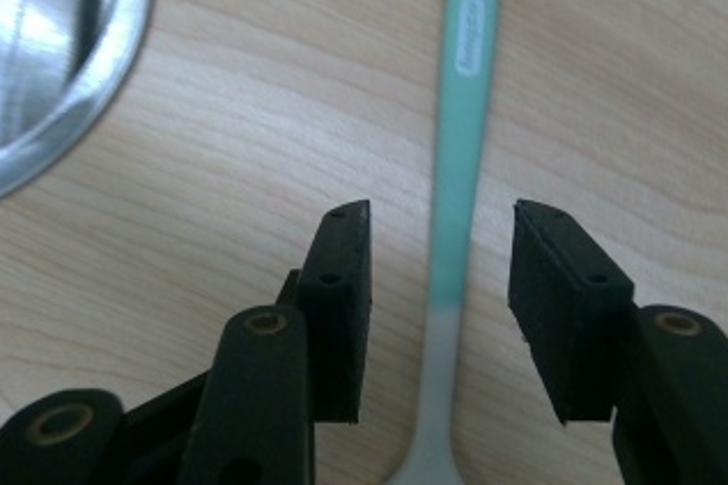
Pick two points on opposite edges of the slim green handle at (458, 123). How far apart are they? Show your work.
Real span ≈ 1.3 cm
Edges: (439, 122), (482, 126)
Span in pixels = √((482 − 439)² + (126 − 122)²) = 43 px
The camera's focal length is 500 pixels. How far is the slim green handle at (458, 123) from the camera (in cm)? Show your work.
Distance = focal length × real span / span in pixels = 500 × 1.3 / 43 = 15.1 cm
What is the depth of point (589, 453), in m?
0.137
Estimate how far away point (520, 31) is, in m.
0.151
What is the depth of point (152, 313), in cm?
13.9
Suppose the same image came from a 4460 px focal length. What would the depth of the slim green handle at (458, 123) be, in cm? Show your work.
Distance = focal length × real span / span in pixels = 4460 × 1.3 / 43 = 134.8 cm
